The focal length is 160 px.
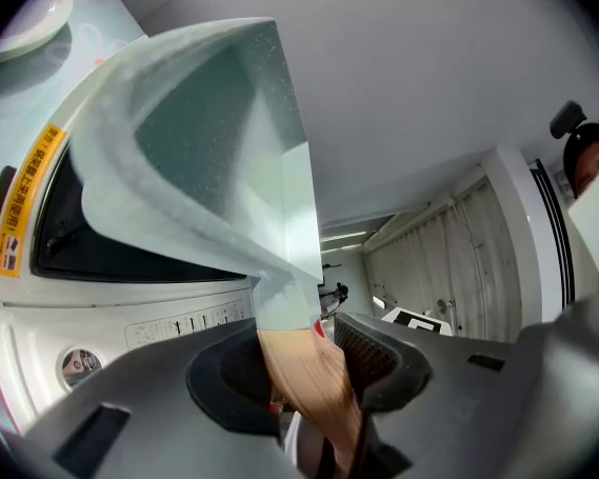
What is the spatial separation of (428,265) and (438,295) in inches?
19.20

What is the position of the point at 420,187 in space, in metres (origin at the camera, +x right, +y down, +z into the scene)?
(1.100, -0.477, 1.188)

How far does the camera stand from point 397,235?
2.766 metres

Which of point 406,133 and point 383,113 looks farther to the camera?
point 406,133

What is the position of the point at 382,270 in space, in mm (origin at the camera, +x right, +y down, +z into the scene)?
(2432, 903, 4261)

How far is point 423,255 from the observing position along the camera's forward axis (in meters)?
2.183

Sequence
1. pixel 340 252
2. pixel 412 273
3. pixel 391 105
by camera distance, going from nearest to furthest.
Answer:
pixel 391 105
pixel 412 273
pixel 340 252

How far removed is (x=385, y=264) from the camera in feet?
12.984

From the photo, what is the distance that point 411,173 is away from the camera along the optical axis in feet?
3.121

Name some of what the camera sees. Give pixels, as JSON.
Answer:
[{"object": "pan", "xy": [214, 162]}, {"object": "stove", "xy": [108, 288]}, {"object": "handle", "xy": [304, 383]}]

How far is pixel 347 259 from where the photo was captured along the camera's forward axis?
5074 millimetres

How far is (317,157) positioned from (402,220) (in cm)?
224.6

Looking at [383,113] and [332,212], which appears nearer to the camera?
[383,113]

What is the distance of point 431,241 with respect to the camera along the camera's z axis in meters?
1.937

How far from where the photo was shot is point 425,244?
6.814 feet

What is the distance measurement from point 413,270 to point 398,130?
2822mm

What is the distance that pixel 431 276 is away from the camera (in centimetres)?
201.8

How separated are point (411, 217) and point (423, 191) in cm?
94.4
